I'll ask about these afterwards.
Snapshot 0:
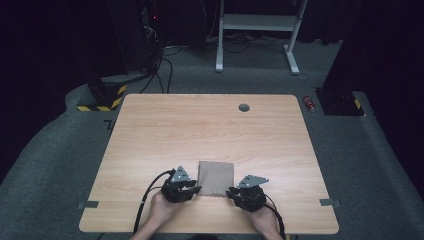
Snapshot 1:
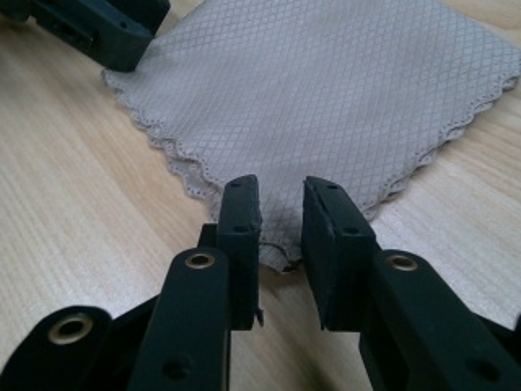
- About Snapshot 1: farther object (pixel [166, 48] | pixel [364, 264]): pixel [166, 48]
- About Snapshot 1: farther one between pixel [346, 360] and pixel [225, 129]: pixel [225, 129]
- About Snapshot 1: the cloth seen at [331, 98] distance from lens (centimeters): 14.1
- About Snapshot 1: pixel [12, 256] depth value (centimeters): 12.1
